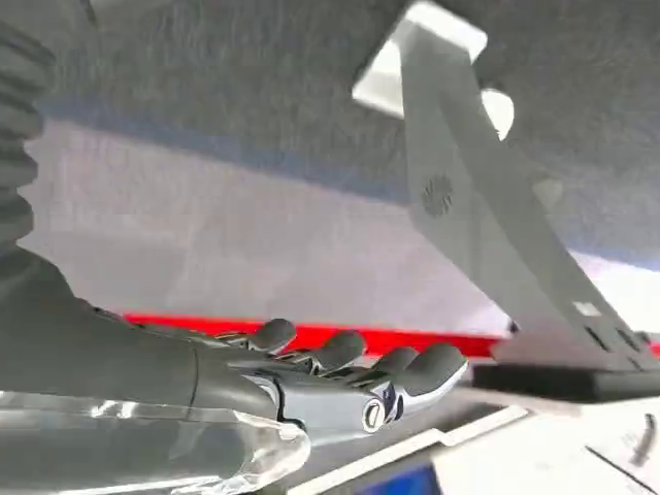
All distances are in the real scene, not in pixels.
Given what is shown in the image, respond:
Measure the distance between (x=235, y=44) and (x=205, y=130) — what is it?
0.940ft

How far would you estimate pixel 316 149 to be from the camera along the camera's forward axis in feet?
4.866

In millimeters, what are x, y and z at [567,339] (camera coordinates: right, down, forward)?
(383, 149, 714)

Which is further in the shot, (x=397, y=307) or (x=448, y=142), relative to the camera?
(x=397, y=307)

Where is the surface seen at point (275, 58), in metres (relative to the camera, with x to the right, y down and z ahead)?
(-0.144, -0.506, 1.192)

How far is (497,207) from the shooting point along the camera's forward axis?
34.74 inches

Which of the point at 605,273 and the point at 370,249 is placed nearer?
the point at 370,249

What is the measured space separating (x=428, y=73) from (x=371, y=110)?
0.343m

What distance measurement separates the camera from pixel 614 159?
1878 millimetres

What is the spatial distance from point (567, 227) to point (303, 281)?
1379 millimetres

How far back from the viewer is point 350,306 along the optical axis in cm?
245.5

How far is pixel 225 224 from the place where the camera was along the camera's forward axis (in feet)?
5.539

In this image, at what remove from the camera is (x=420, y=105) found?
1.070m

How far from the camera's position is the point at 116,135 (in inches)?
50.24

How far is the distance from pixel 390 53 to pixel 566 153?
0.980 metres

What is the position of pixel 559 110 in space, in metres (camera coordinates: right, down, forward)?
(0.811, -0.483, 1.570)

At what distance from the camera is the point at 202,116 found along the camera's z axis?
1.288 meters

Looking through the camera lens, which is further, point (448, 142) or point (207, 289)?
point (207, 289)

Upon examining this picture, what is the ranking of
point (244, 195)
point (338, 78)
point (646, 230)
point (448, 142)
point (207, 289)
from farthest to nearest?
point (646, 230) → point (207, 289) → point (244, 195) → point (338, 78) → point (448, 142)

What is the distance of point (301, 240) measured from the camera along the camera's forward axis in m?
1.872

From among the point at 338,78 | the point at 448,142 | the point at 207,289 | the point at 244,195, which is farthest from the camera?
the point at 207,289

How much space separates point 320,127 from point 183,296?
1067 millimetres

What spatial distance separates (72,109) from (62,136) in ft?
0.330
